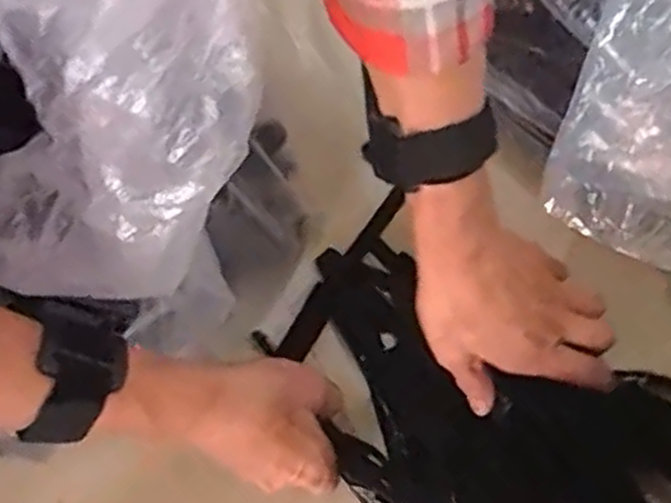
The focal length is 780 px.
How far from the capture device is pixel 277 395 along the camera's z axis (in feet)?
1.280

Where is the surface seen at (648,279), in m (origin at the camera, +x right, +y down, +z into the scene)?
(0.204, 0.017, 0.492)

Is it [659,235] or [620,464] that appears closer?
[659,235]

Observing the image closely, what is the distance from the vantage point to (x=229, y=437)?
383 mm

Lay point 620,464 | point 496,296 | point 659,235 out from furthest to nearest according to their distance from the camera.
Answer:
point 620,464 > point 496,296 > point 659,235

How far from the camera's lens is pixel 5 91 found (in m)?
0.496

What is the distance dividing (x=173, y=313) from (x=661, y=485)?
299mm

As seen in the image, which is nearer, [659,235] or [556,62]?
[659,235]

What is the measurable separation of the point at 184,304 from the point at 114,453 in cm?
13.5

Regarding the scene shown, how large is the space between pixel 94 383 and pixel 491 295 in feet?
0.634

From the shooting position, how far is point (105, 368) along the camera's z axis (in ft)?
1.122

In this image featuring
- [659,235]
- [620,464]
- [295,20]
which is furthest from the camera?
[295,20]

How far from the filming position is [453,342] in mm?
411

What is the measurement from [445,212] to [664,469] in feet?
0.722

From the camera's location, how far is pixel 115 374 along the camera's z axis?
34.3 cm

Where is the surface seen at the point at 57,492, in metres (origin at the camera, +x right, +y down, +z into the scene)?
(-0.166, 0.147, 0.487)

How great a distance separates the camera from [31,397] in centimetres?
33.0

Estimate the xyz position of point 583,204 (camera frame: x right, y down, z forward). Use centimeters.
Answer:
(11.1, -2.1, 34.2)

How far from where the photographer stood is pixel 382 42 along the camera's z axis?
319 millimetres

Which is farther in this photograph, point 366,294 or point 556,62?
point 366,294

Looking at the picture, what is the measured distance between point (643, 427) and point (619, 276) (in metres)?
0.103

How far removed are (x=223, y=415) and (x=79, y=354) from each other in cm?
7.2

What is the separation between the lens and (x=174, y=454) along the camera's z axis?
0.475 m
